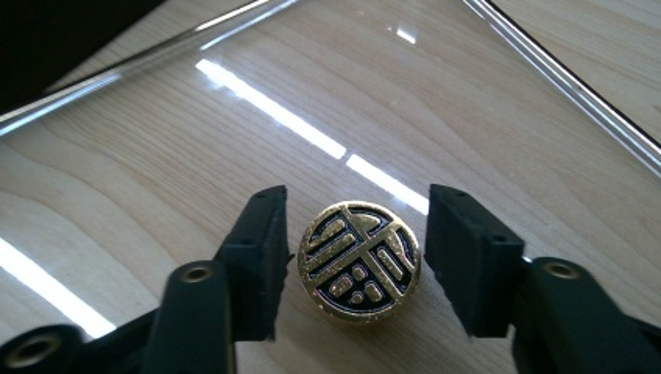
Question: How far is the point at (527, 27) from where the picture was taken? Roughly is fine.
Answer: 163 mm

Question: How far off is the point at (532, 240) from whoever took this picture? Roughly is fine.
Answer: 122 mm

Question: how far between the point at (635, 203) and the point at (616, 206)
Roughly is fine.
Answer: 7 mm

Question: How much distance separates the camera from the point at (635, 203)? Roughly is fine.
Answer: 128 mm

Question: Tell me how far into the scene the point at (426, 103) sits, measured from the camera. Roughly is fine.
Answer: 145 mm

